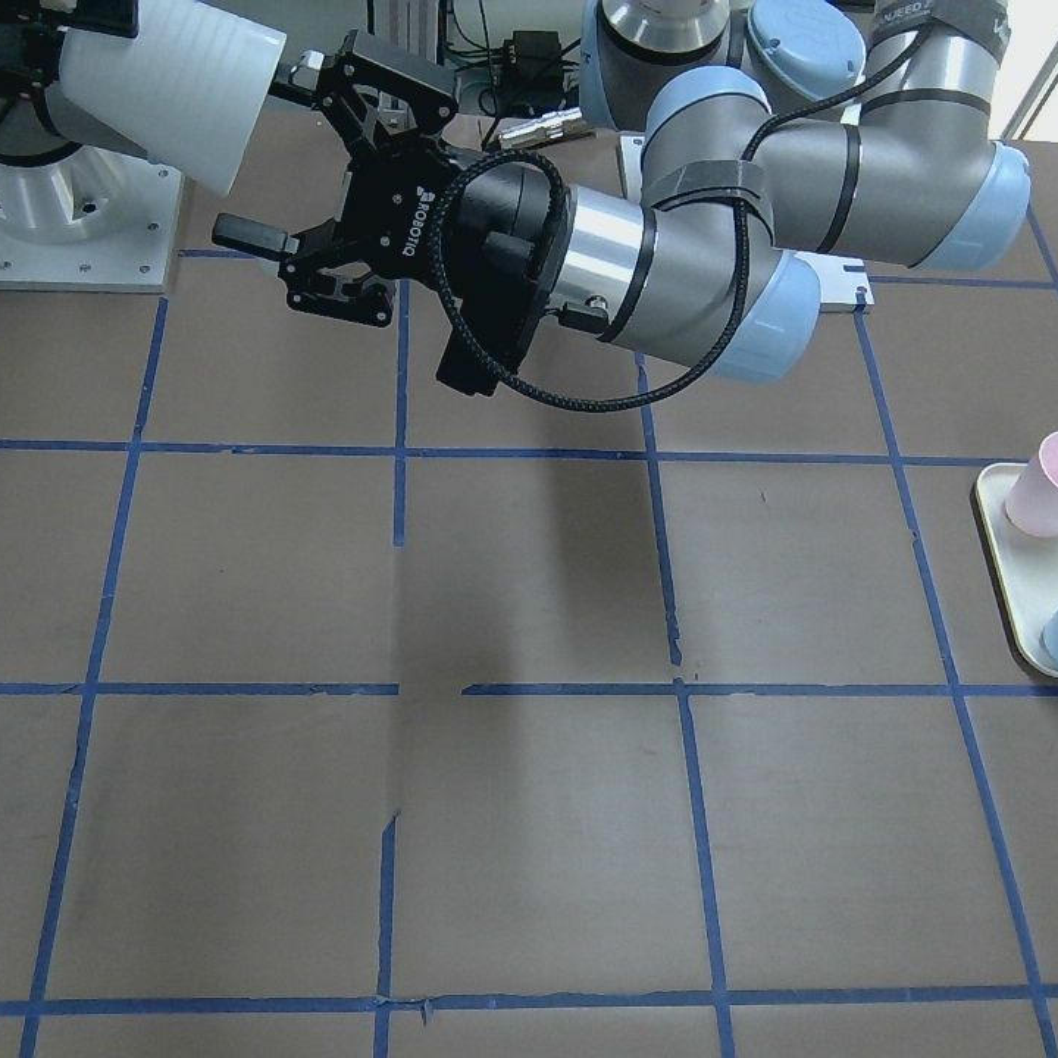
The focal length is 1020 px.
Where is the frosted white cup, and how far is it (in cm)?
(185, 91), 44.8 cm
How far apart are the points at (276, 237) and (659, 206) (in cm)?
21.7
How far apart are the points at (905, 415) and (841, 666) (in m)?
0.299
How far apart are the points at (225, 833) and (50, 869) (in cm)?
12.9
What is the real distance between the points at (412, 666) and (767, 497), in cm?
37.1
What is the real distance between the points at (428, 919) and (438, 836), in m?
0.061
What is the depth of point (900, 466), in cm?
98.6
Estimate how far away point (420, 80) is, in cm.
48.4
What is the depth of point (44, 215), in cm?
104.2
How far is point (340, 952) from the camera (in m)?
0.746
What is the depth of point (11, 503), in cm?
91.7
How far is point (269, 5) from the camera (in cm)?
233.2
